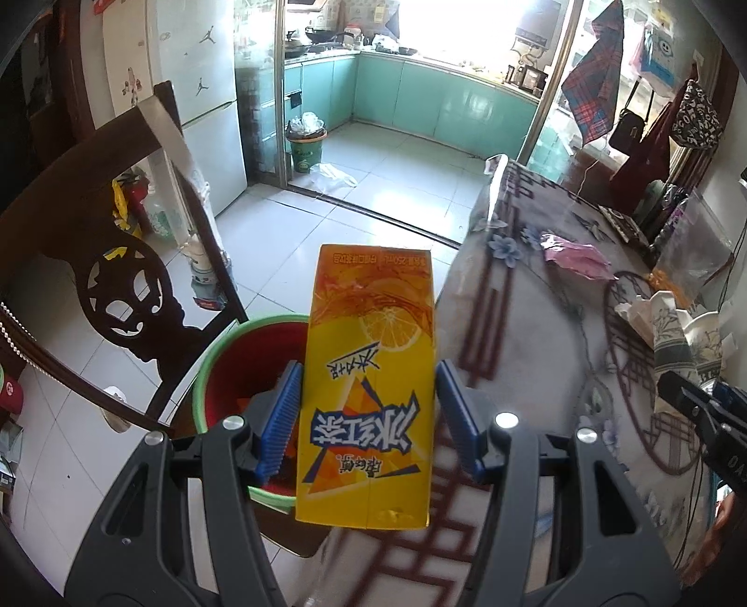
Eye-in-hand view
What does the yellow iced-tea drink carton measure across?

54 mm

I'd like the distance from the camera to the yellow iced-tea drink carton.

115 mm

